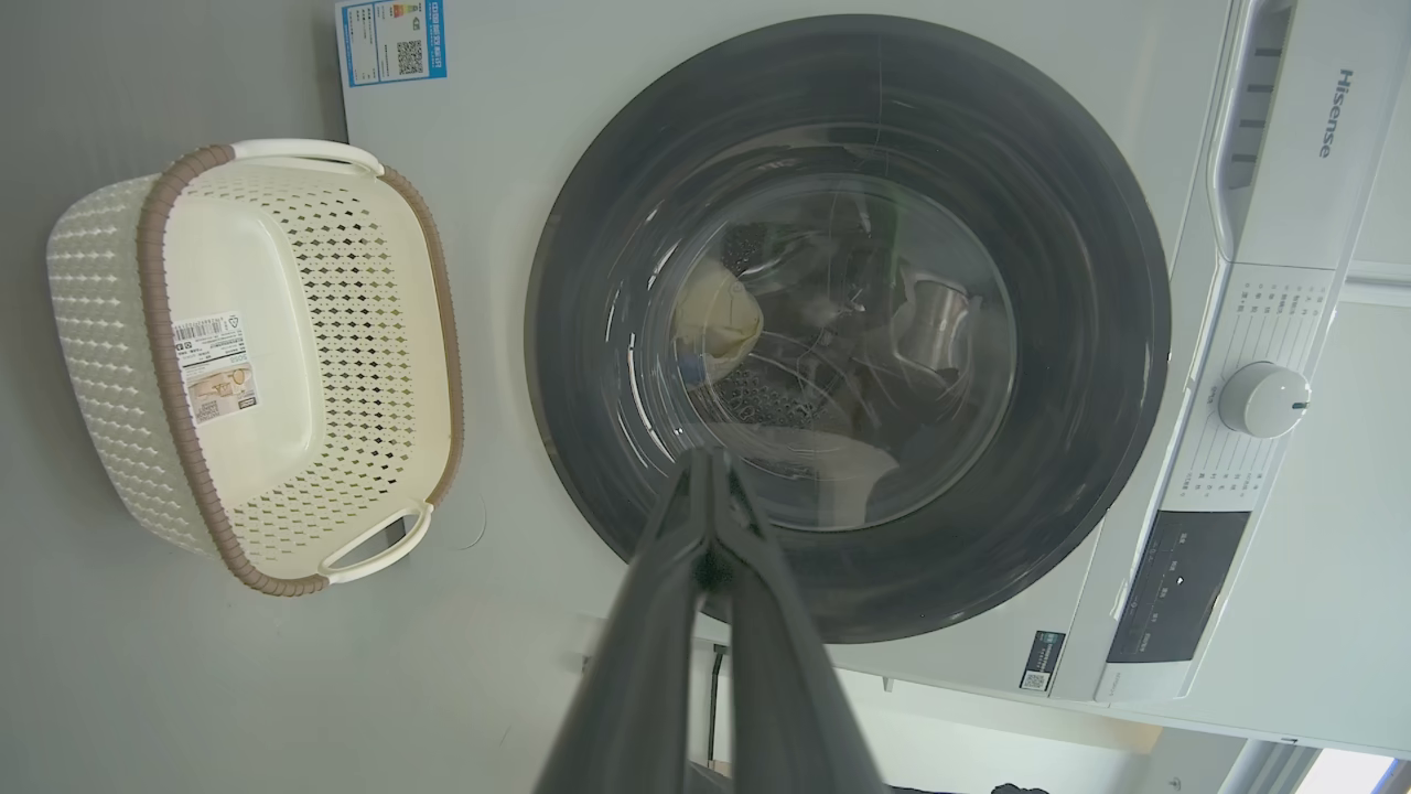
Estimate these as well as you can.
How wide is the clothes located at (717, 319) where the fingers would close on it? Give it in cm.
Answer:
9.1 cm
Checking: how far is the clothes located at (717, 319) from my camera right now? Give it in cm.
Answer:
51.5 cm
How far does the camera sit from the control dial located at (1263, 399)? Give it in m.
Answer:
0.355 m
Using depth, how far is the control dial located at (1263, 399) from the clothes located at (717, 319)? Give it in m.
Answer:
0.412 m
